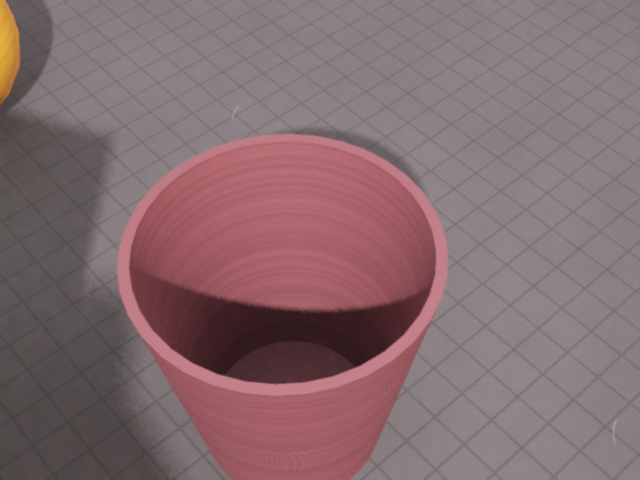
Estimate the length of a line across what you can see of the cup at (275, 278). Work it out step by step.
Physical size ≈ 9.4 cm
Edges: (204, 440), (337, 141)
Size in the image = sqrt((337 - 204)^2 + (440 - 141)^2) = 327 px
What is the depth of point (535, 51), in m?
0.42
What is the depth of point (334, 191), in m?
0.27
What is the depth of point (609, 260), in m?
0.34
